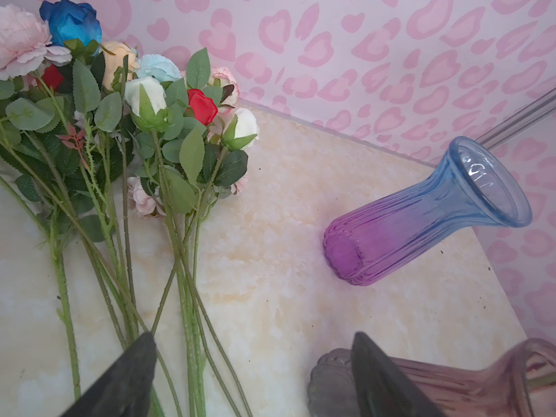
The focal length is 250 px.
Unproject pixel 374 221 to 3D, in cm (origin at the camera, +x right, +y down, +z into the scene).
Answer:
(12.4, 1.5, 35.2)

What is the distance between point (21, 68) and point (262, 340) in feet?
1.198

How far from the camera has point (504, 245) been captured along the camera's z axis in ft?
2.301

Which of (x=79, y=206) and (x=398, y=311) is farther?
(x=398, y=311)

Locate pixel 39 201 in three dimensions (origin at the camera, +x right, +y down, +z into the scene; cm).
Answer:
(-25.3, -0.7, 24.2)

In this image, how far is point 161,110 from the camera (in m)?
0.280

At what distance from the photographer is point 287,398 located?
0.298m

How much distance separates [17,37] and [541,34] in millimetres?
799

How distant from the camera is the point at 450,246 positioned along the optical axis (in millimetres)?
619

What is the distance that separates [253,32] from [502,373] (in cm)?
48.8

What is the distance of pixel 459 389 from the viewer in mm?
202

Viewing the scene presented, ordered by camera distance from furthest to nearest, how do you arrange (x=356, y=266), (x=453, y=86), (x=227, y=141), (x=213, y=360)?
1. (x=453, y=86)
2. (x=356, y=266)
3. (x=227, y=141)
4. (x=213, y=360)

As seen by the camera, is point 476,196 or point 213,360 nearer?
point 476,196

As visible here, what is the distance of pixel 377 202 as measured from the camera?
0.363 meters

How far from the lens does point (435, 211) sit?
0.976 feet

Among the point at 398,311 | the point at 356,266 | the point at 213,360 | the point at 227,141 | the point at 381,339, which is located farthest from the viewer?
the point at 398,311

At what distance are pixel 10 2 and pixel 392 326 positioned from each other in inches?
29.25

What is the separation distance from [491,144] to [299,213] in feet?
2.027

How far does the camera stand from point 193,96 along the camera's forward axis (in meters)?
0.330

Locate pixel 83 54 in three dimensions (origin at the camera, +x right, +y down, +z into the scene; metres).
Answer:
(-0.218, -0.161, 0.257)

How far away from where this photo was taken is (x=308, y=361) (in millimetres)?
330

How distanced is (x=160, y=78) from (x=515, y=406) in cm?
42.8

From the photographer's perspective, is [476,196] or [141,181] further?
[141,181]
